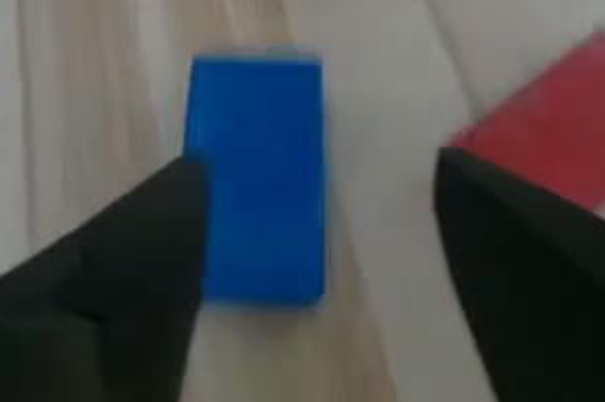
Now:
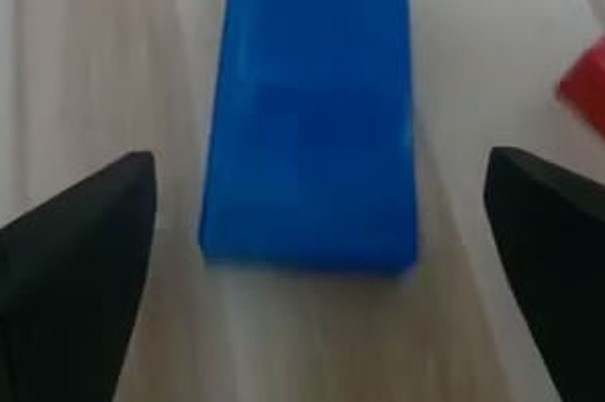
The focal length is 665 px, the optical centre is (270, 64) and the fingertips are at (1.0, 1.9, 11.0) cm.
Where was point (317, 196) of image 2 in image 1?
[254, 249]
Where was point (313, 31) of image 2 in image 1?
[253, 125]
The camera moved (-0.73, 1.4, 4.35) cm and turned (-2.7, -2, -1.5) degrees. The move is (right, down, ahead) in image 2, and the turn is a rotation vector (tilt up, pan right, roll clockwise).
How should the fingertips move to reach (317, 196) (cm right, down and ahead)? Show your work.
Same point in image 1: (254, 249)
Lens distortion: small
Without the rotation = (254, 249) rotated by (2.7, 2, 1.5) degrees = (273, 215)
Disparity in x = 273 - 317 = -44 px
Pixels from centre = 273 - 270 = 3 px
Depth = (focal length * move right - pixels from centre * move ahead) / disparity = (665 * (-0.73) - 3 * 4.35) / (-44) = (-485.45 - 13.05) / (-44) = -498.5 / (-44) = 11.3 cm
Right of the camera = (x - centre x) * depth / focal length = (317 - 270) * 11.3 / 665 = 0.8 cm
Down from the camera = (y - centre y) * depth / focal length = (196 - 64) * 11.3 / 665 = 2.2 cm
Offset = (right, down, depth) - fingertips = (0.8, 2.2, 11.3) - (1.0, 1.9, 11.0) = (-0.2, 0.3, 0.3) cm
Is that point where the fingertips would close? yes
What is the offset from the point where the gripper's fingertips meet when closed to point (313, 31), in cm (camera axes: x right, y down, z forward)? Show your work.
Same point in image 1: (253, 125)
Lens distortion: small
Without the rotation = (253, 125) rotated by (2.7, 2, 1.5) degrees = (275, 93)
Disparity in y = 93 - 31 = 62 px
Pixels from centre = 93 - 64 = 29 px
Depth = (focal length * move down - pixels from centre * move ahead) / disparity = (665 * 1.4 - 29 * 4.35) / 62 = (931 - 126.15) / 62 = 804.85 / 62 = 13.0 cm
Right of the camera = (x - centre x) * depth / focal length = (313 - 270) * 13.0 / 665 = 0.8 cm
Down from the camera = (y - centre y) * depth / focal length = (31 - 64) * 13.0 / 665 = -0.6 cm
Offset = (right, down, depth) - fingertips = (0.8, -0.6, 13.0) - (1.0, 1.9, 11.0) = (-0.2, -2.5, 2.0) cm
Is that point where the fingertips would close? no
